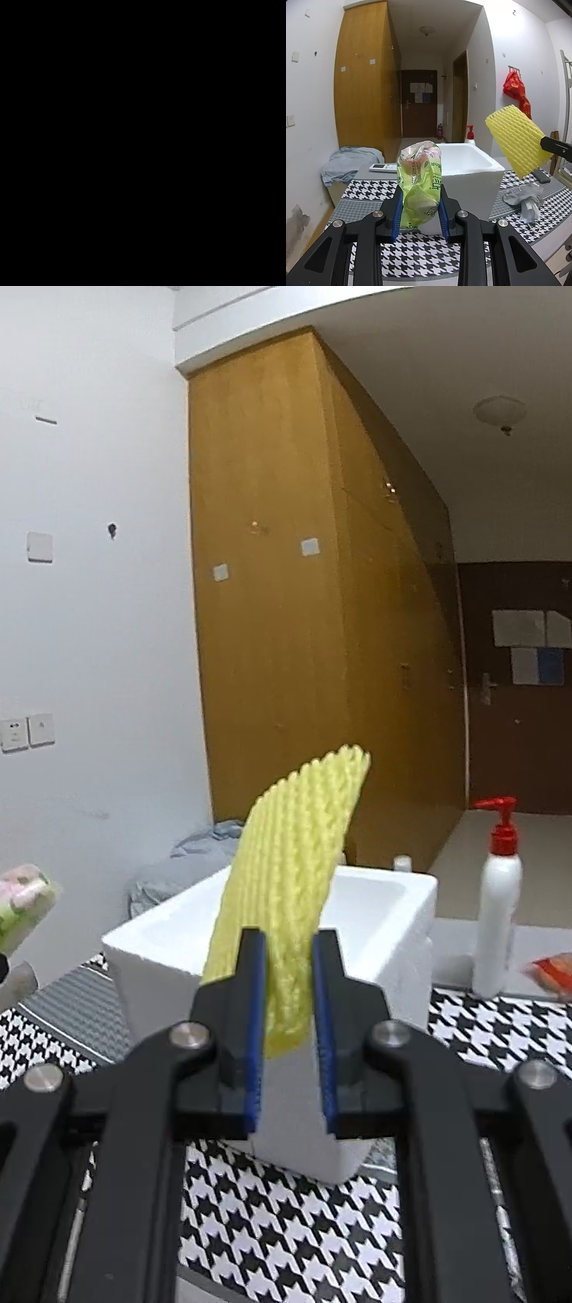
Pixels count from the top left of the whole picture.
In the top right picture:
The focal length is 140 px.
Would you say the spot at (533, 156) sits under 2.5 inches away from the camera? Nope.
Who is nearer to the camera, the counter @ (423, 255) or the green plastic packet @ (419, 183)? The green plastic packet.
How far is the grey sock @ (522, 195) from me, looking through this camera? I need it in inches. Roughly 12.2 inches.
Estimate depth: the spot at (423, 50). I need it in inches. Roughly 125.7 inches.
